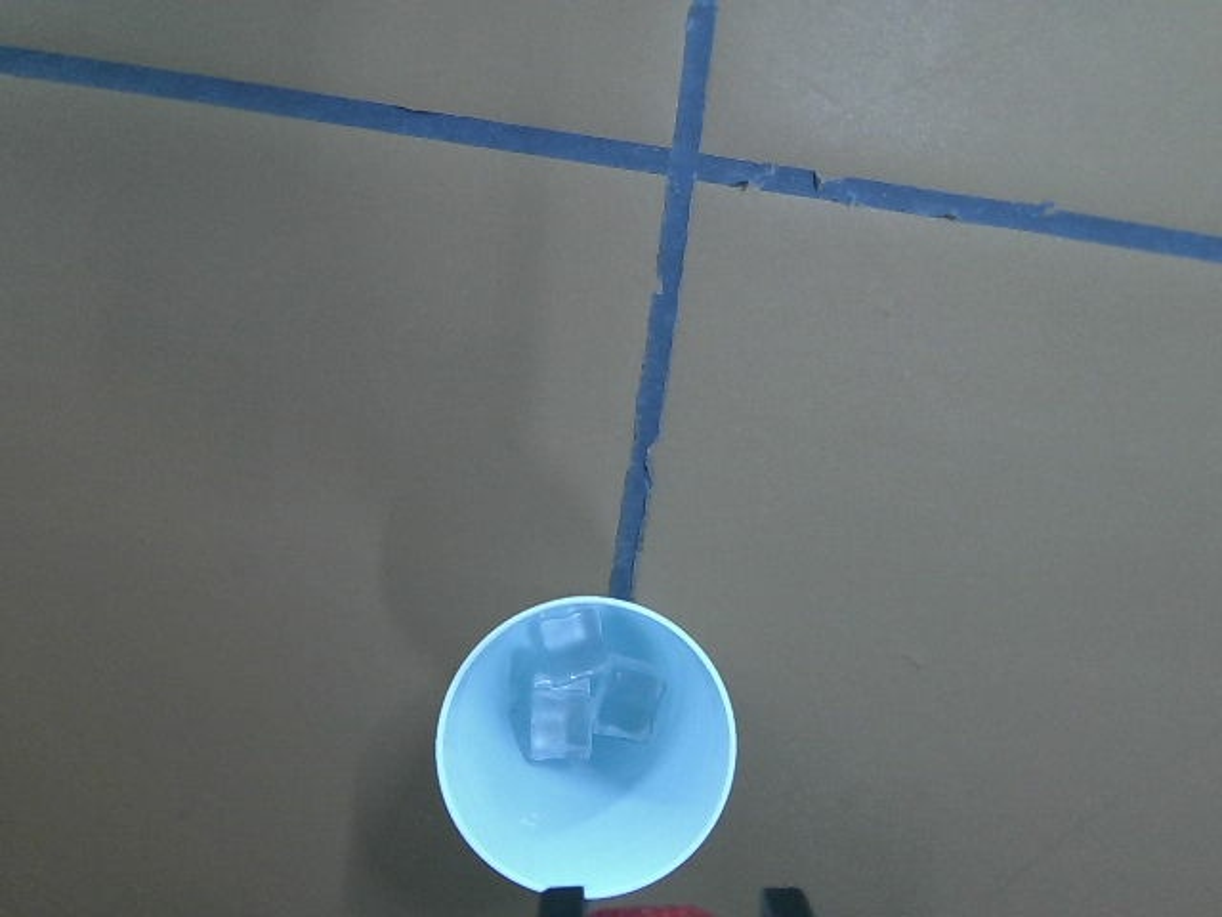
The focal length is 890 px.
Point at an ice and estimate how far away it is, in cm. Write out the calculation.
Pixel: (631, 692)
Endpoints: (618, 736), (639, 661)
Span in the image = √((639 − 618)² + (736 − 661)²) = 78 px
True span ≈ 2.7 cm
Distance from the camera = focal length × true span / span in the image = 890 × 2.7 / 78 = 30.8 cm
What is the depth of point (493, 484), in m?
0.31
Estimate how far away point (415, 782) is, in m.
0.31
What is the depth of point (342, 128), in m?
0.31
